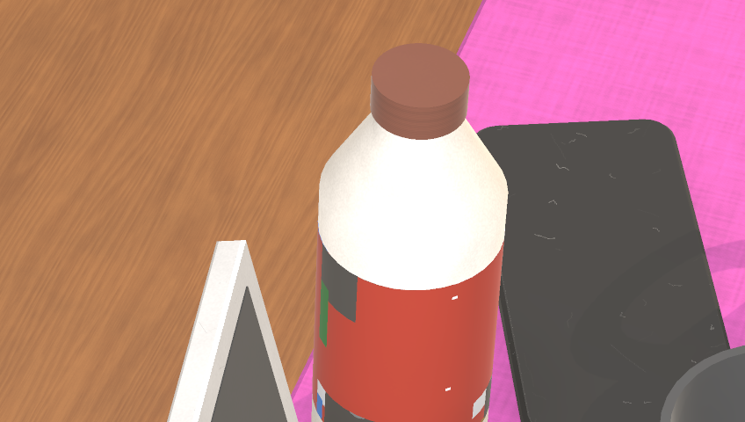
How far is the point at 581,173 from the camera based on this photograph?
1149 millimetres

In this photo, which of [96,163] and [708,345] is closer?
[708,345]

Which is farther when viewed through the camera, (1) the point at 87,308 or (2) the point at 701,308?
(1) the point at 87,308

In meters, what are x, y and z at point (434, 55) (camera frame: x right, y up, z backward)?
(0.019, 0.048, -0.968)

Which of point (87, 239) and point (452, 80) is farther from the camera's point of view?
point (87, 239)

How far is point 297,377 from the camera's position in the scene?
2068 millimetres

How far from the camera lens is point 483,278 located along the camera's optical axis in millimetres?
994

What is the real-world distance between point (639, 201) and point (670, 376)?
0.087 metres

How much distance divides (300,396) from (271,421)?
9.14 inches

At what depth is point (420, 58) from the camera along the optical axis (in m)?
0.967

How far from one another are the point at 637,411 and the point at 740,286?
3.22 inches

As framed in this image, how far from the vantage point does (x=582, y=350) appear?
1084mm

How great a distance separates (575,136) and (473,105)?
4.5cm

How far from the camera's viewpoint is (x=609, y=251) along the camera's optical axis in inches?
44.10

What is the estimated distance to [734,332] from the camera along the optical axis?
1.105 m

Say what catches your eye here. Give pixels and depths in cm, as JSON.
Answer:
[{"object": "bottle", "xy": [408, 253], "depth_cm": 97.2}]

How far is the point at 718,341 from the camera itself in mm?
1090

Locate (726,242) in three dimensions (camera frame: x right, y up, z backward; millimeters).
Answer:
(127, -11, -1138)
